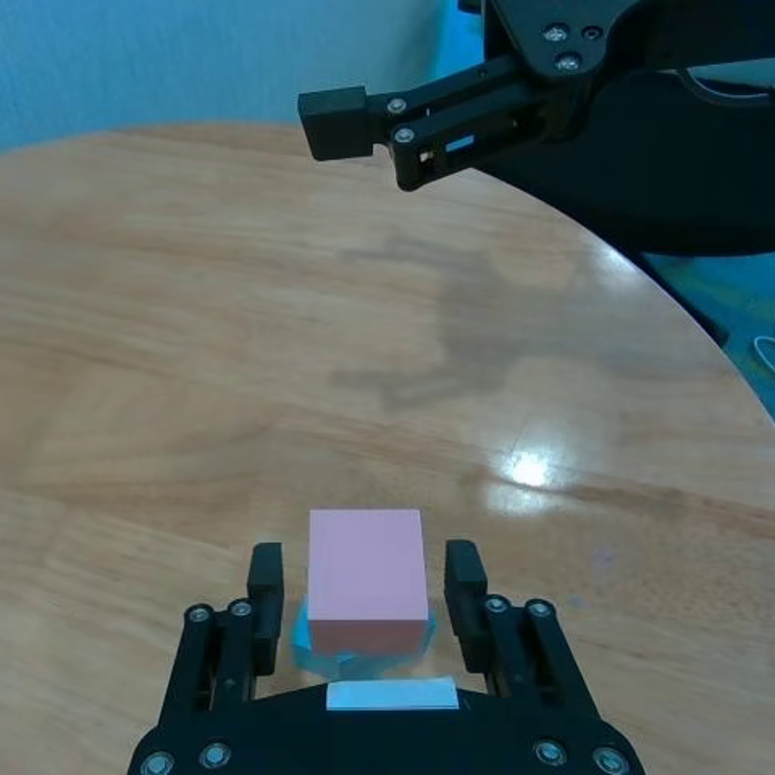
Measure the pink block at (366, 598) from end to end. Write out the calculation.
True span ≈ 3.7 cm
Edges: (365, 511), (368, 655)
Span in the image = √((368 − 365)² + (655 − 511)²) = 144 px
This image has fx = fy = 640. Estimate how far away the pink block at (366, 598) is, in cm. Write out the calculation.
Distance = focal length × true span ÷ span in the image = 640 × 3.7 ÷ 144 = 16.4 cm
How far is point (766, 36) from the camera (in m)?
0.161
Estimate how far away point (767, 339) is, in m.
1.306
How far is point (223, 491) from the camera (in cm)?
27.7
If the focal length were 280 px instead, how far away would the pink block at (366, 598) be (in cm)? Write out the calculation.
Distance = focal length × true span ÷ span in the image = 280 × 3.7 ÷ 144 = 7.2 cm
